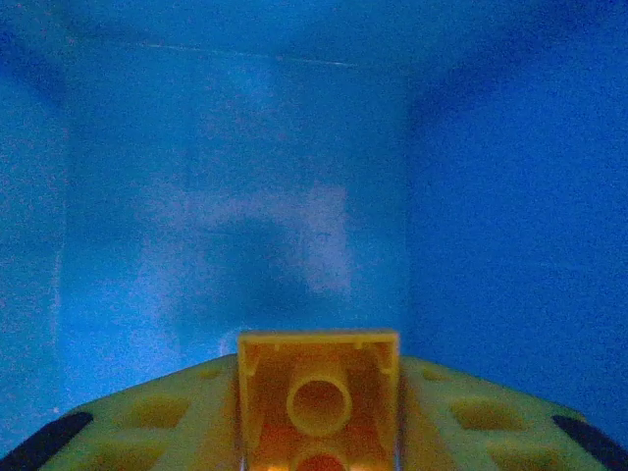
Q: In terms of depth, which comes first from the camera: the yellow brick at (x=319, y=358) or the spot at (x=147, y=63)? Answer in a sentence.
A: The nearer to the camera, of the yellow brick at (x=319, y=358) and the spot at (x=147, y=63), is the yellow brick at (x=319, y=358).
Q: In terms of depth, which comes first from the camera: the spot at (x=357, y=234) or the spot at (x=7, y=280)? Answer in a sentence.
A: The nearer to the camera, of the spot at (x=357, y=234) and the spot at (x=7, y=280), is the spot at (x=7, y=280).
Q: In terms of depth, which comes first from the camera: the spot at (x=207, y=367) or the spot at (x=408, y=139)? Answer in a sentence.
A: The nearer to the camera, of the spot at (x=207, y=367) and the spot at (x=408, y=139), is the spot at (x=207, y=367).
